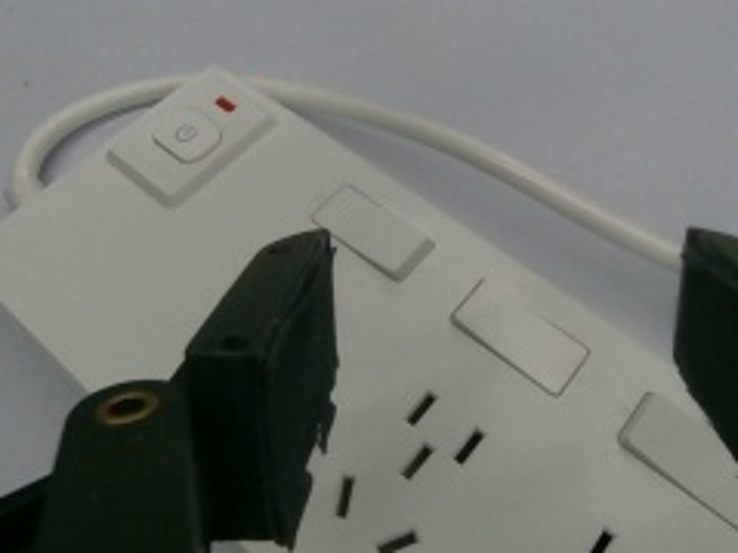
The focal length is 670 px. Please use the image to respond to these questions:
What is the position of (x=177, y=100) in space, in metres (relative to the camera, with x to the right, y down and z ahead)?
(-0.053, -0.050, 0.192)

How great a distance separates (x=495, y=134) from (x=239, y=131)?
0.080m

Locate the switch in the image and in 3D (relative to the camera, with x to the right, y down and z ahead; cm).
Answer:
[186, 140], at (-4.8, -3.6, 18.1)

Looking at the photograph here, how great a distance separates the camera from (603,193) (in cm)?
19.5

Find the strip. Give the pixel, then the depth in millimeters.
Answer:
(375,335), 152 millimeters

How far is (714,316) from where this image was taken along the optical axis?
0.089 meters

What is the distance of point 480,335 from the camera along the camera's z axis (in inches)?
5.86

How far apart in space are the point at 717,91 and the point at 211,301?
17.4 cm

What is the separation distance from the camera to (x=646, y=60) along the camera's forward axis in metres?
0.219

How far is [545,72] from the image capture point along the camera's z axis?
22.0 cm

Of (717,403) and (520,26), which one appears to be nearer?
(717,403)

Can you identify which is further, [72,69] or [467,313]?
[72,69]

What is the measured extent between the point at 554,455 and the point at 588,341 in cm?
2.7

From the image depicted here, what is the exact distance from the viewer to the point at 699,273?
91 mm

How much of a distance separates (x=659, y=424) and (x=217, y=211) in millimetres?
115

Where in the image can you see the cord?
[473,156]

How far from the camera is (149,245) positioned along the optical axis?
0.556 feet

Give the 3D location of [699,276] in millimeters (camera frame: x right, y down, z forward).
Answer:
(47, 0, 91)

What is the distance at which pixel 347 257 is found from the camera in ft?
0.533

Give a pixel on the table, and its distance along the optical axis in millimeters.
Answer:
(705, 23), 225 millimeters

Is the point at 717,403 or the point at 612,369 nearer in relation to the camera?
the point at 717,403
